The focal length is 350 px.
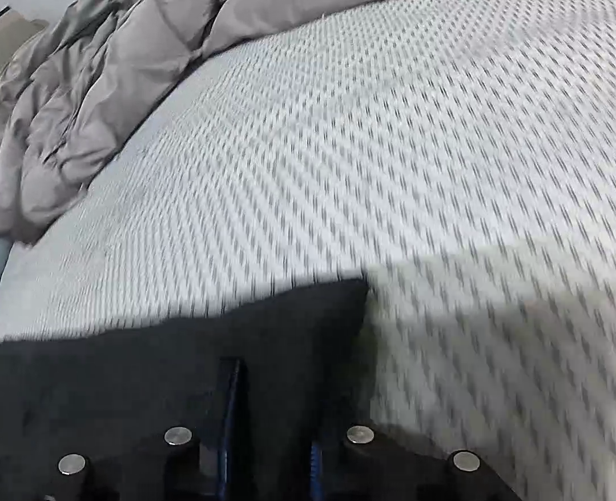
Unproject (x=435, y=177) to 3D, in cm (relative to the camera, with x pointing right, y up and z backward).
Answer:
(5.5, 3.1, -14.3)

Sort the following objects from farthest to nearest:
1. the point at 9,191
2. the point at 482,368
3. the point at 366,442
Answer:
1. the point at 9,191
2. the point at 482,368
3. the point at 366,442

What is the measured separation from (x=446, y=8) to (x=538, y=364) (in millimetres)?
238

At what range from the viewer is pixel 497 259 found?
0.112 metres

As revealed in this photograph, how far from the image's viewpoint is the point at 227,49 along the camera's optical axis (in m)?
0.380

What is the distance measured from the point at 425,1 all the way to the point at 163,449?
0.313 m

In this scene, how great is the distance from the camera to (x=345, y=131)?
0.622ft

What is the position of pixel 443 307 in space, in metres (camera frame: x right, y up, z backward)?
(0.048, -0.019, -0.116)

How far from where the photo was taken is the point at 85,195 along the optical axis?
43.2cm

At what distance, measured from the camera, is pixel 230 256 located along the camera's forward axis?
0.192 metres

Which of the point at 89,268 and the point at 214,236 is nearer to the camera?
the point at 214,236

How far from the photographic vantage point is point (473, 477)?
0.061 meters

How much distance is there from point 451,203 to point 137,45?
448 mm

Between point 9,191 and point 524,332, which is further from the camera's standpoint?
point 9,191

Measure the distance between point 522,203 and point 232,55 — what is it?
0.359m

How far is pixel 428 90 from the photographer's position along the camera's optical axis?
17.0cm

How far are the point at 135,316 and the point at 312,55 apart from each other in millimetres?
240

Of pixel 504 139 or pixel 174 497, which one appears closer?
pixel 174 497

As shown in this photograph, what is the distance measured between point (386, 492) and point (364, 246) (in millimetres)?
101

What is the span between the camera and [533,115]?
0.128m

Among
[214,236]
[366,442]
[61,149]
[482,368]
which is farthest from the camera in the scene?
[61,149]

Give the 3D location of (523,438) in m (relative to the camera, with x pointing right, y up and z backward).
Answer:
(0.067, -0.053, -0.081)

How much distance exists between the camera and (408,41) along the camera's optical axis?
201 mm
